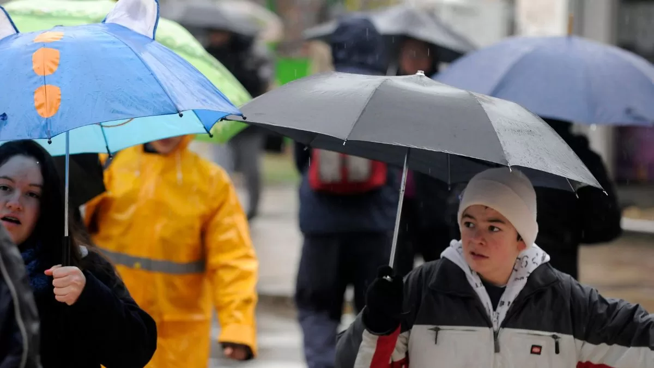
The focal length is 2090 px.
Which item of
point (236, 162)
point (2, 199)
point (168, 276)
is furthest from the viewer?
point (236, 162)

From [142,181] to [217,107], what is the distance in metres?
2.62

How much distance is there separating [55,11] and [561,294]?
3043 millimetres

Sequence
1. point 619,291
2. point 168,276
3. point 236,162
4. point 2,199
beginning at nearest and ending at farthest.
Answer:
point 2,199 < point 168,276 < point 619,291 < point 236,162

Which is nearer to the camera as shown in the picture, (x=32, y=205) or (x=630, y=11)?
(x=32, y=205)

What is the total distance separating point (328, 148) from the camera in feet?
27.8

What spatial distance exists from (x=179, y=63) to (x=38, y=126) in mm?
1057

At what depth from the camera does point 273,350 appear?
16.0m

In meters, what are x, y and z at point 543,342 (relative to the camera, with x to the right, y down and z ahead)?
(0.74, 0.54, 7.16)

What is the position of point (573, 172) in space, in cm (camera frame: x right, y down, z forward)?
(79, -4, 675)

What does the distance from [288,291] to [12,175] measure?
12269 millimetres

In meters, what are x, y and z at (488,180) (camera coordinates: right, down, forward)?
(0.57, -0.01, 7.42)

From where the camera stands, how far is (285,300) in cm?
1911

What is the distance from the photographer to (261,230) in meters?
26.0

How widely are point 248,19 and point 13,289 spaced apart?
21.9 m

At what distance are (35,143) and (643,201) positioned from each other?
2120 cm

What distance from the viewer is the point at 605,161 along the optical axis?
90.6ft

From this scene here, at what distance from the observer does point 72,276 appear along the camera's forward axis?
656 cm

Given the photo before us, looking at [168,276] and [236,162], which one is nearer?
[168,276]

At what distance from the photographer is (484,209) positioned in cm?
741

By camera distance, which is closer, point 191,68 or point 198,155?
point 191,68

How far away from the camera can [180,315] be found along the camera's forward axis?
30.8 feet

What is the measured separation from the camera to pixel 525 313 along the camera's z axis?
722 cm
